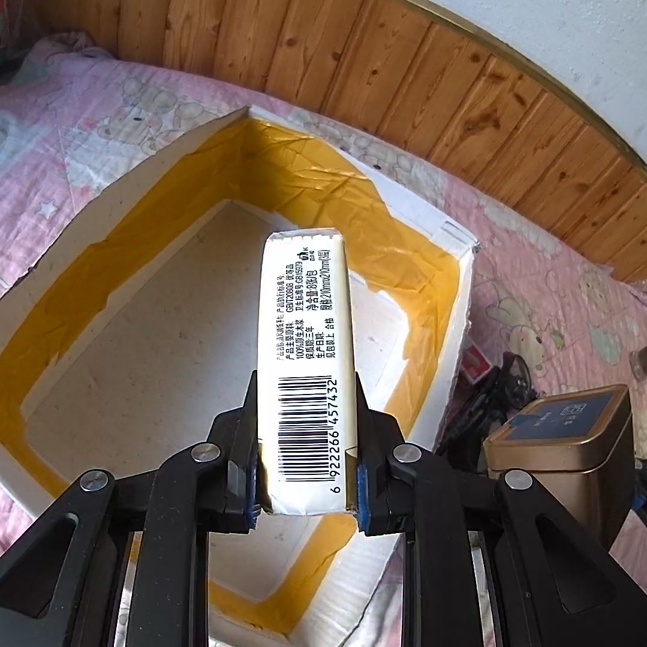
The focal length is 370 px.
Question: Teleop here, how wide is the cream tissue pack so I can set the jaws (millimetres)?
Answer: 24 millimeters

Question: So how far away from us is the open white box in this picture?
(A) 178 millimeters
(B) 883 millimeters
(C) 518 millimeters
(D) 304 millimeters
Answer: D

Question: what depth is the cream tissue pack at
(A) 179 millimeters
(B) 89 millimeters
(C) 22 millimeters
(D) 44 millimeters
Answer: B

